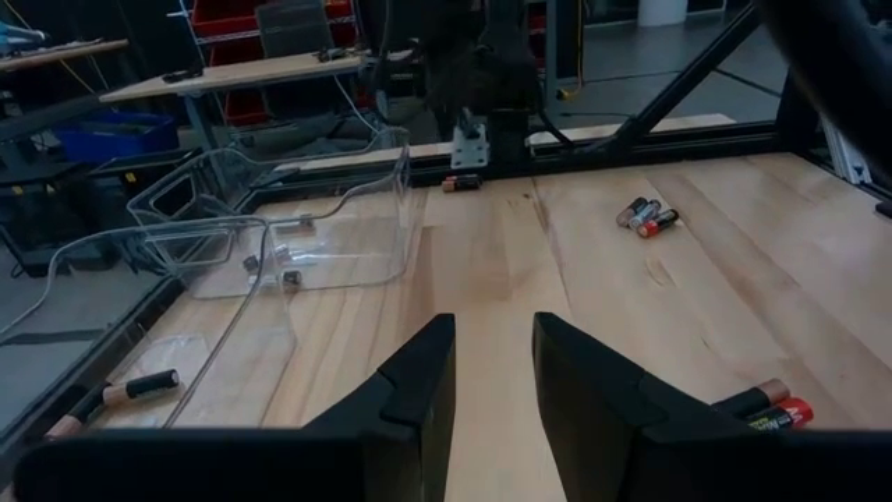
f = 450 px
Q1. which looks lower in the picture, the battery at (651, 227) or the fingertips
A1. the fingertips

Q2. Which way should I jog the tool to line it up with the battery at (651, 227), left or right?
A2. right

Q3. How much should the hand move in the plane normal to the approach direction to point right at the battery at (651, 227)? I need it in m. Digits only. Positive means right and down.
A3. 0.19, 0.07

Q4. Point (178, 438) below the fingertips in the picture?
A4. yes

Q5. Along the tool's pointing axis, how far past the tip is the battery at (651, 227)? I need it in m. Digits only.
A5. 0.33

